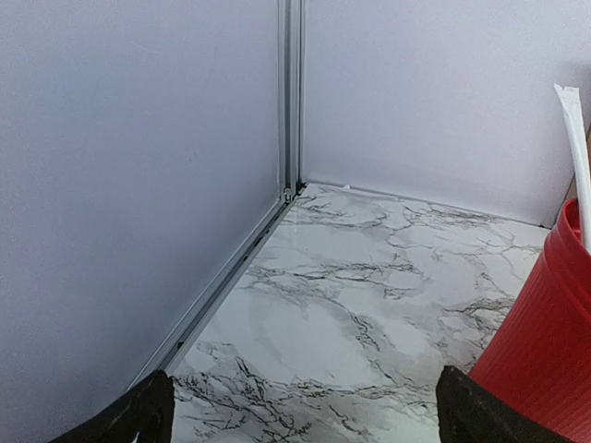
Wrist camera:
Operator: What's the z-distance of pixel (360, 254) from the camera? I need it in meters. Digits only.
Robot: 0.335
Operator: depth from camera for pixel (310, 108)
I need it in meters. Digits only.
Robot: 0.465
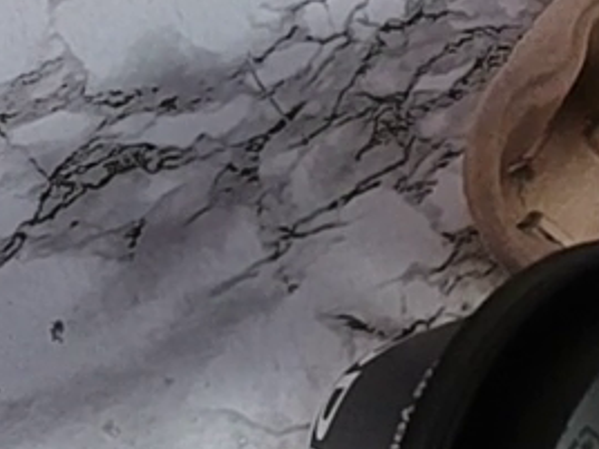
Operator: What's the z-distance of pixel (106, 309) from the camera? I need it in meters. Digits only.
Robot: 0.189
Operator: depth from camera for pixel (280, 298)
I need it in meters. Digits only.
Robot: 0.201
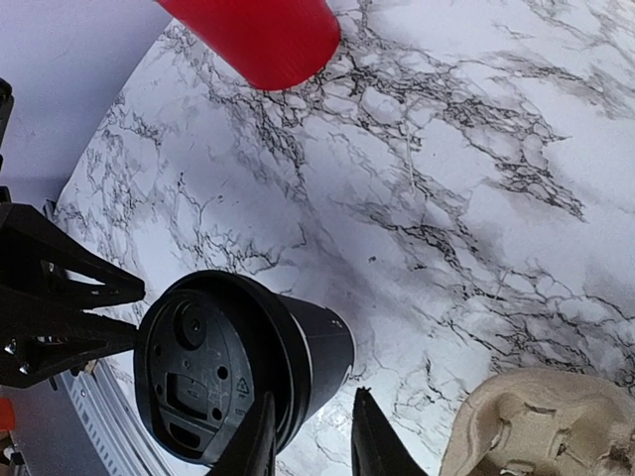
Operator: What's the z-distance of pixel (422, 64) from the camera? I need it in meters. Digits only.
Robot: 0.234
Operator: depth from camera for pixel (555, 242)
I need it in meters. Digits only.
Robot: 0.173
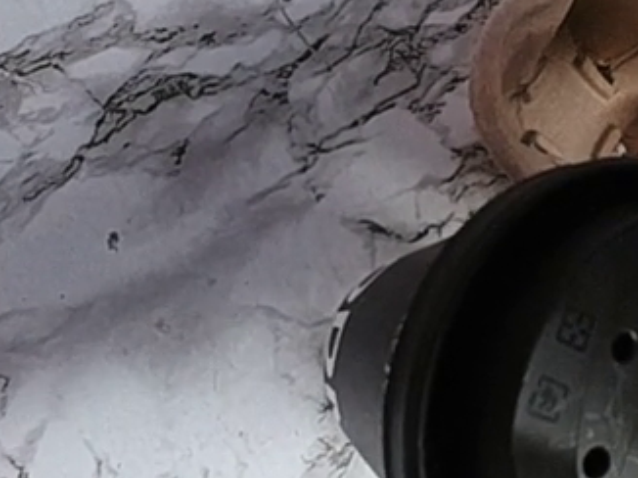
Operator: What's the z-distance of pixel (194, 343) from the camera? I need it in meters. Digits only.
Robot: 0.189
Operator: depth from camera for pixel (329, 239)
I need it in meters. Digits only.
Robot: 0.200
